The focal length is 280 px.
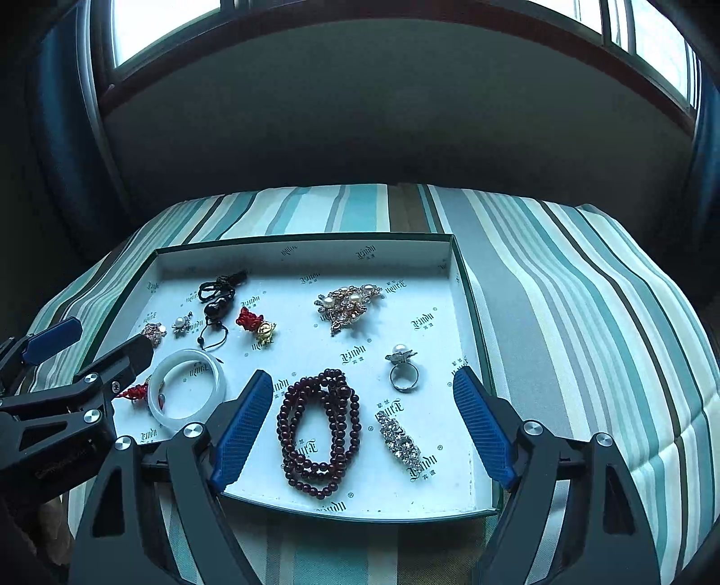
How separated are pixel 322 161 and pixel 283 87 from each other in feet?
0.707

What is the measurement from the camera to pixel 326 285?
242mm

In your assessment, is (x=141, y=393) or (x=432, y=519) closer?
(x=432, y=519)

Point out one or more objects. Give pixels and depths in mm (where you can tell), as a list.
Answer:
- pearl ring [402, 368]
- pearl brooch [348, 303]: 214 mm
- crystal clip [400, 441]: 141 mm
- dark red bead bracelet [321, 427]

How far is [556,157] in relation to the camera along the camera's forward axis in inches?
20.23

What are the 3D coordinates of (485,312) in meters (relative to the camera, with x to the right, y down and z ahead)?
(0.102, 0.009, 0.216)

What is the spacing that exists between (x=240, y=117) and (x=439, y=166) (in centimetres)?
50.4

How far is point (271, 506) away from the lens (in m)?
0.098

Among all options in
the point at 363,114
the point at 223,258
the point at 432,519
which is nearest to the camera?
the point at 432,519

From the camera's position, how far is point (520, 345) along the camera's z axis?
19.0 centimetres

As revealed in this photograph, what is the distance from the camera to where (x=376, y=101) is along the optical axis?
1.606 feet

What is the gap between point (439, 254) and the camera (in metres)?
0.236

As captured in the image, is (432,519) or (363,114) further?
(363,114)

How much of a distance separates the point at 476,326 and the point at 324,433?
117mm

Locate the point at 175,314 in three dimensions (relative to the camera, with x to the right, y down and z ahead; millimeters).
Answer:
(-189, 13, 231)

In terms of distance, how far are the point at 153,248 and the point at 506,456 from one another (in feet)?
1.677

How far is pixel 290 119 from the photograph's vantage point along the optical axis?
1.714 feet

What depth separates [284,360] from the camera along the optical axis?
0.194 m
